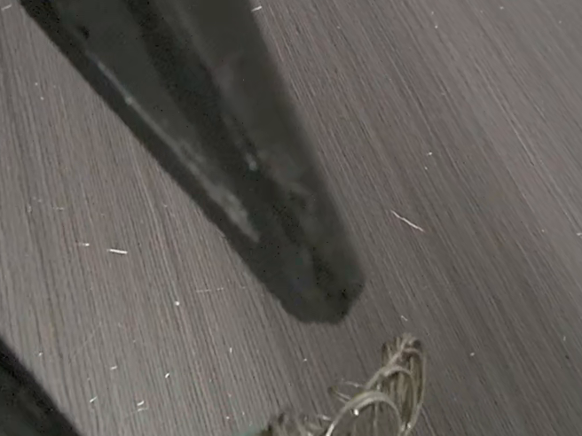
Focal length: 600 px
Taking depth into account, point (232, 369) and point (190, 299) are 4.2 centimeters apart.
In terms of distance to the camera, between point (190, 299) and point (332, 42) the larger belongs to point (332, 42).
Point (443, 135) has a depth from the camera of 41.3 centimeters.
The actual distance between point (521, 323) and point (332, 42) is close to 22.5 centimeters.
